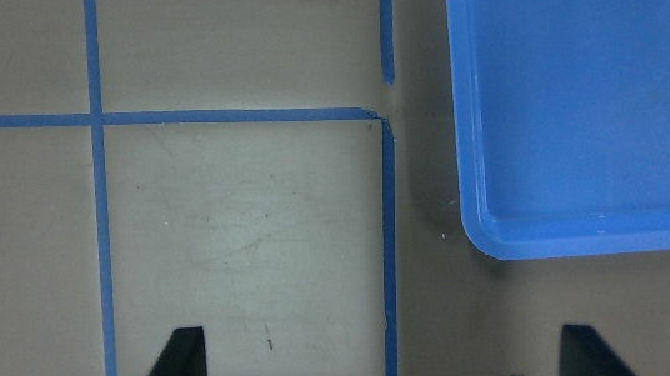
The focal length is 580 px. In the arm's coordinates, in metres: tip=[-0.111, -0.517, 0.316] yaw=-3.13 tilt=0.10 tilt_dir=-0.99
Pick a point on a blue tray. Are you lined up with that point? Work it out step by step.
Blue tray: pixel (594, 6)
Spot straight below the gripper: (379, 182)
Gap right in the image ≈ 0.172 m
Gap up in the image ≈ 0.137 m
Image right, in the arm's axes = (cos(yaw), sin(yaw)) = (cos(-3.13), sin(-3.13)) = (-1.000, -0.012)
Image up, in the arm's axes = (-sin(yaw), cos(yaw)) = (0.012, -1.000)
Move = gap right · image right + gap up · image up = 0.172 · (-1.000, -0.012) + 0.137 · (0.012, -1.000) = (-0.170, -0.139) m
Goal = tip + move = (-0.111, -0.517) + (-0.170, -0.139) = (-0.281, -0.656) m
Length of the move = √((-0.170)² + (-0.139)²) = 0.220 m
Lined up (within 0.02 m)? 0.220 ≥ 0.02, so no
